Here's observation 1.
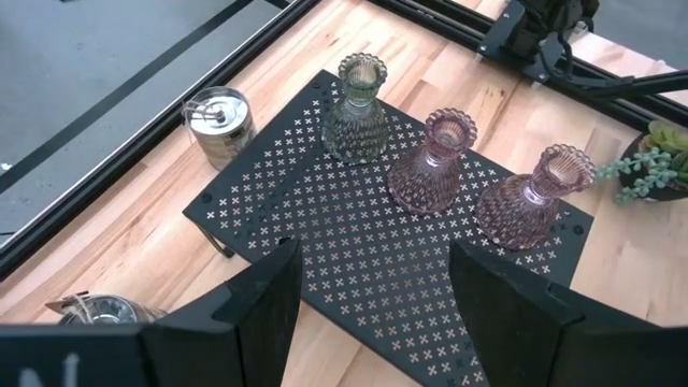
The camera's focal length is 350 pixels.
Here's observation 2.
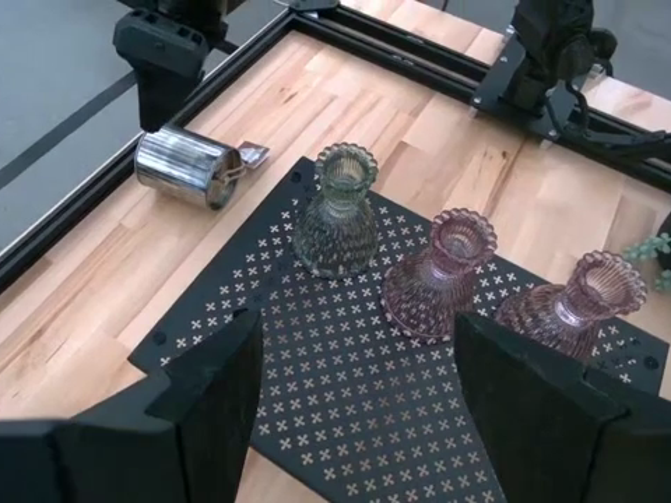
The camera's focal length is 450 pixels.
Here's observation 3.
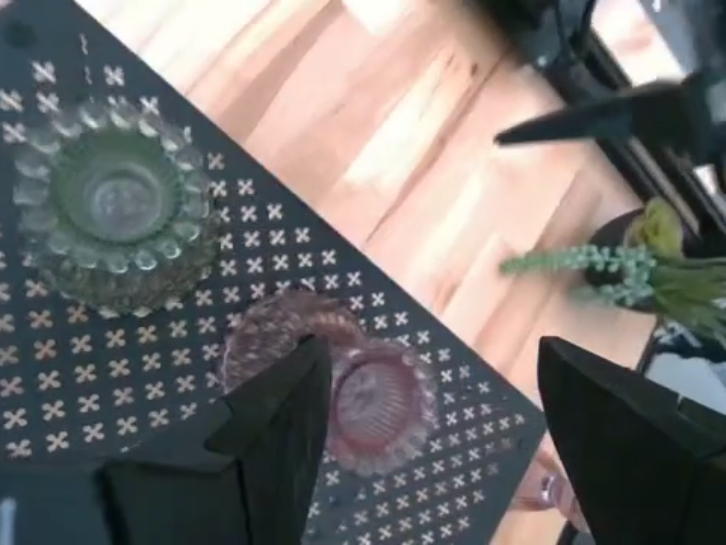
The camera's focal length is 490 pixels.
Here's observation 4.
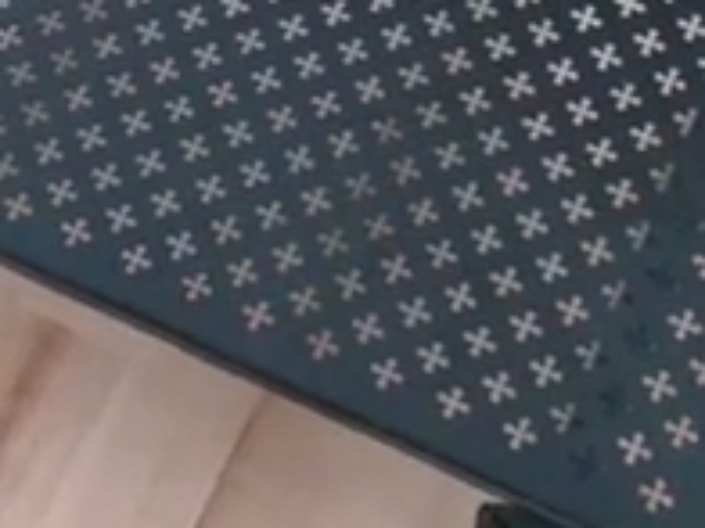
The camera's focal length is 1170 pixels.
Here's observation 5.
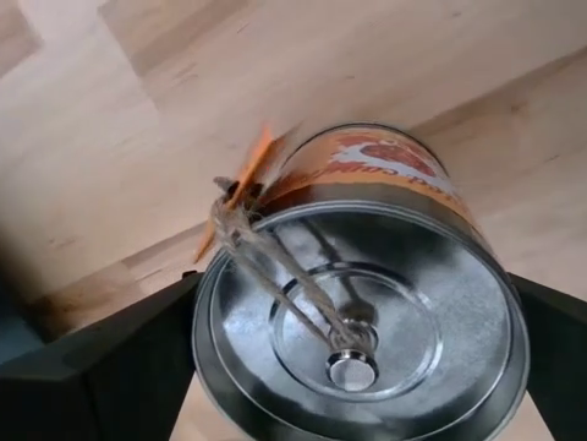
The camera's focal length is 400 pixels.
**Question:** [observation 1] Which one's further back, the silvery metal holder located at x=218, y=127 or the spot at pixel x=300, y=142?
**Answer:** The silvery metal holder located at x=218, y=127

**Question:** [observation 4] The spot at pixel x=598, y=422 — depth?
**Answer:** 27.4 cm

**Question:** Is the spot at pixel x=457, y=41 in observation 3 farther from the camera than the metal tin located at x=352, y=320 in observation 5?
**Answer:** Yep

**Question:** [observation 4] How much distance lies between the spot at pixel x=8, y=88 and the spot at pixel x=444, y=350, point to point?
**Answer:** 12.4 cm

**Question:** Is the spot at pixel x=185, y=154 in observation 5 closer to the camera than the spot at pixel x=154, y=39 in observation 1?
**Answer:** Yep

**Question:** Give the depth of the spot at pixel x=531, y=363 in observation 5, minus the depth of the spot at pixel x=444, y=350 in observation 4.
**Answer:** -19.2 cm

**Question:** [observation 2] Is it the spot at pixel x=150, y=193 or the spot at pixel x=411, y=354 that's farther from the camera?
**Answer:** The spot at pixel x=150, y=193

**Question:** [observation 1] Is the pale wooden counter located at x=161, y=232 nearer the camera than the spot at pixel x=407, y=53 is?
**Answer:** Yep

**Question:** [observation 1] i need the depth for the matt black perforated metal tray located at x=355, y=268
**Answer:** 29.8 cm

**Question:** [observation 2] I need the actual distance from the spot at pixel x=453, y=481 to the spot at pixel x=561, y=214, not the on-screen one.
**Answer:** 39.6 cm

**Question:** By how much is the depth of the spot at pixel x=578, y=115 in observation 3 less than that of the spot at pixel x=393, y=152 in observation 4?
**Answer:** 11.0 cm

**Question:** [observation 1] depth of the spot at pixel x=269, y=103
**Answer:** 54.2 cm

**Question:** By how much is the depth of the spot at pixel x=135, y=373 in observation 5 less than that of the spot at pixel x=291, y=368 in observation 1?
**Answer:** 31.1 cm

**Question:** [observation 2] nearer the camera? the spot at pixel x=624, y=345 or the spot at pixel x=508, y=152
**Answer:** The spot at pixel x=624, y=345

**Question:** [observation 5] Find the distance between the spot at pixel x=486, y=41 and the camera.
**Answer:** 13.4 cm

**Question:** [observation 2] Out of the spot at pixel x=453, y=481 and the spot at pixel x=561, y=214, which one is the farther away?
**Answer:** The spot at pixel x=561, y=214

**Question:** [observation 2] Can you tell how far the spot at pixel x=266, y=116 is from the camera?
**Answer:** 60.8 cm

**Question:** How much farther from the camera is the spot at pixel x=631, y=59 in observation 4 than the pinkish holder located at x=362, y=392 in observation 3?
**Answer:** 16.0 cm

